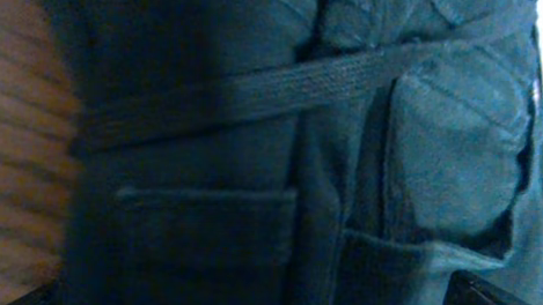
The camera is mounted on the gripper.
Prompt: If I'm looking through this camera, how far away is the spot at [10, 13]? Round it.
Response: 10 cm

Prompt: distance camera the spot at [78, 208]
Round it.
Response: 11 cm

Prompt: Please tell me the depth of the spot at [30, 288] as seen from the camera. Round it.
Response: 10 cm

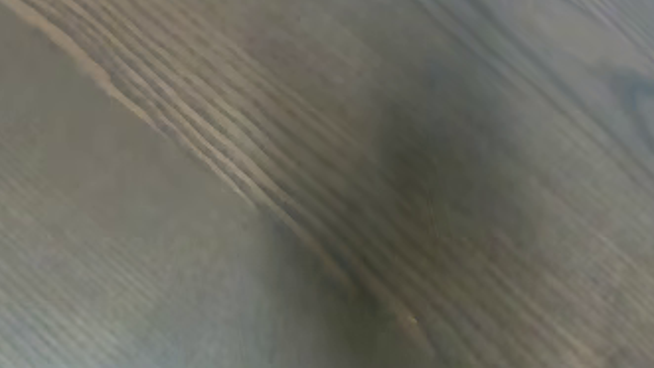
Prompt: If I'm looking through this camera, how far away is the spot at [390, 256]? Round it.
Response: 40 cm

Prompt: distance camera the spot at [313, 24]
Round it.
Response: 44 cm

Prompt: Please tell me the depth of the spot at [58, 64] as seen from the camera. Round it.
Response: 40 cm

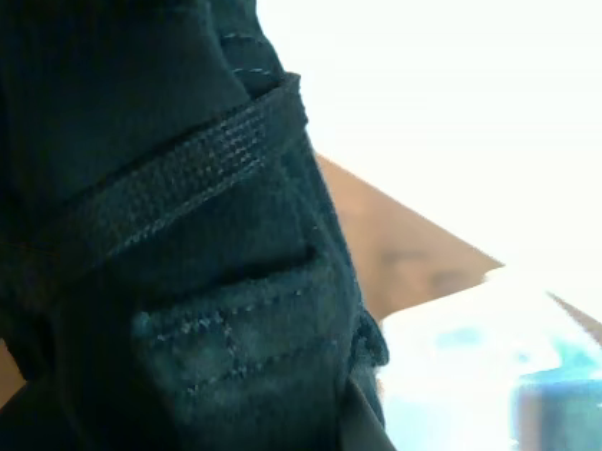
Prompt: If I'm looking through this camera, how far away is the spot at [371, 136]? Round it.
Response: 52 cm

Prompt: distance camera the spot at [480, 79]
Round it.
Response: 44 cm

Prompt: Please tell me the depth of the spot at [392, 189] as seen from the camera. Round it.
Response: 61 cm

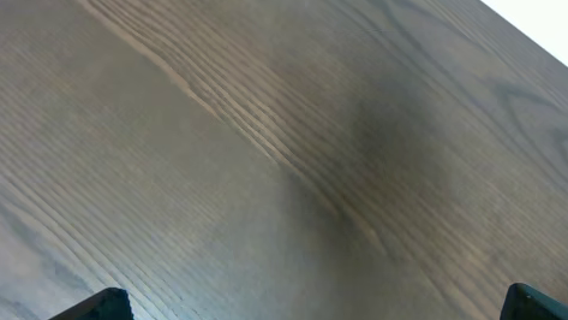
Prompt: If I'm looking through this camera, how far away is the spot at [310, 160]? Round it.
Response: 40 cm

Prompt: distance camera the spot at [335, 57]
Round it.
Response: 44 cm

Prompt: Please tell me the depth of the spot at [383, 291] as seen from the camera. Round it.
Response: 37 cm

